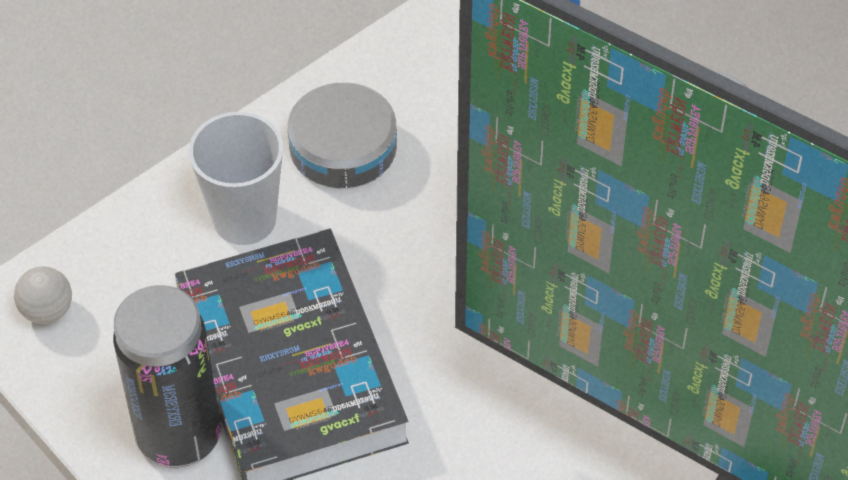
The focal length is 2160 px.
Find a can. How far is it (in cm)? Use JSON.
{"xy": [342, 135], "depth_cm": 166.7}
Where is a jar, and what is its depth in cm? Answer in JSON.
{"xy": [167, 375], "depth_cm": 143.2}
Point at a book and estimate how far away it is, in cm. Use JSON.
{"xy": [294, 360], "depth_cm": 155.3}
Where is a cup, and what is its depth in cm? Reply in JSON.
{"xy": [239, 160], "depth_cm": 164.6}
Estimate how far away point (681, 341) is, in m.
1.337
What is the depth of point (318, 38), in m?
2.782
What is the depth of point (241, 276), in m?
1.595
